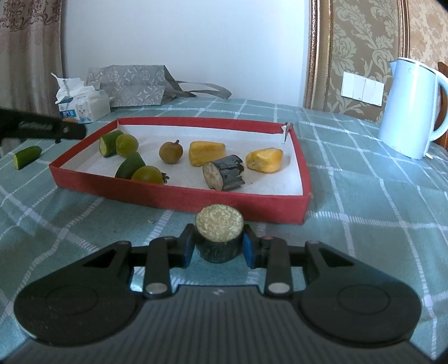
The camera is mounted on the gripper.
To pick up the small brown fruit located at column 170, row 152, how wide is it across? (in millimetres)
Around 33 millimetres.

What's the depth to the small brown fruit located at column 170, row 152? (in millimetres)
Around 265 millimetres.

